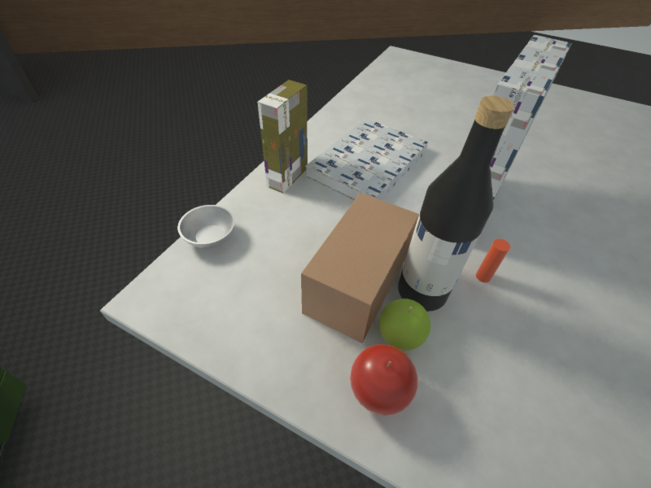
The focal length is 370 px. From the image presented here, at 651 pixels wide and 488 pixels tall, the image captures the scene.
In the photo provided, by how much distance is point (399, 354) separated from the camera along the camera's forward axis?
42.6 cm

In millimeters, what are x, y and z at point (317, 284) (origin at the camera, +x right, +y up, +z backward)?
(-10, -50, -459)

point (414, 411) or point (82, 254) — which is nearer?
point (414, 411)

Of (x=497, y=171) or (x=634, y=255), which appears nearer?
(x=497, y=171)

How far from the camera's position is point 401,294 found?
554 millimetres

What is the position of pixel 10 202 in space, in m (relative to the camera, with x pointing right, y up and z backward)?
(-1.675, 0.223, -1.982)

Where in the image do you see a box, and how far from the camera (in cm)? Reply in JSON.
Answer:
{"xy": [284, 134], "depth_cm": 62.4}

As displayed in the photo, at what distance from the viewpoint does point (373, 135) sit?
803mm

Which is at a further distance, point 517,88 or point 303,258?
point 303,258

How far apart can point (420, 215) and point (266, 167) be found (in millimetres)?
332

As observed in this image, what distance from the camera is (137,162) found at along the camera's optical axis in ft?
7.366

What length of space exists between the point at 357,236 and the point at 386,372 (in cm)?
18.2

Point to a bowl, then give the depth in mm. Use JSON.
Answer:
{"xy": [207, 226], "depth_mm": 636}

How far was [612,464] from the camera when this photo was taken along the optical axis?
1.372ft

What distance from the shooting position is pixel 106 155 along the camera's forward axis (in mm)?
2278

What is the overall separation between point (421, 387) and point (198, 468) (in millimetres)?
1053

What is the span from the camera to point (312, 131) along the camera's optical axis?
2.793 feet

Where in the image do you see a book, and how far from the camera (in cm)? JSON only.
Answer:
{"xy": [366, 160], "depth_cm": 74.2}

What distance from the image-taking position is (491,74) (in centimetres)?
108.4

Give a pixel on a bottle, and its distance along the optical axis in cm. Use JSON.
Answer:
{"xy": [454, 211], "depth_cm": 40.3}

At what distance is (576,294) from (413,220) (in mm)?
286
